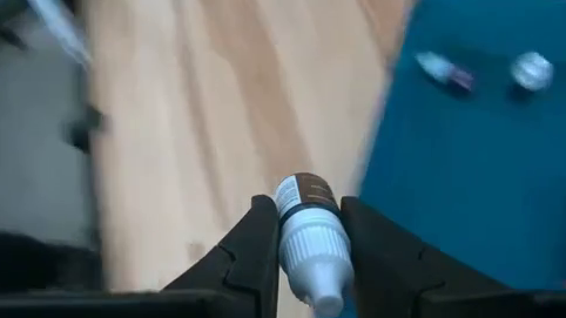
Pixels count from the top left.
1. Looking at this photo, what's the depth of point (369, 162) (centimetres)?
26.3 centimetres.
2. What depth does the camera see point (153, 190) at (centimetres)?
39.4 centimetres.
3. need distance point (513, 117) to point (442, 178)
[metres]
0.070 metres.
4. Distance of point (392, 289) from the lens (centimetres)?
6.9 centimetres.
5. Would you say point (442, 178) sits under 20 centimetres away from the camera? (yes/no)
No.
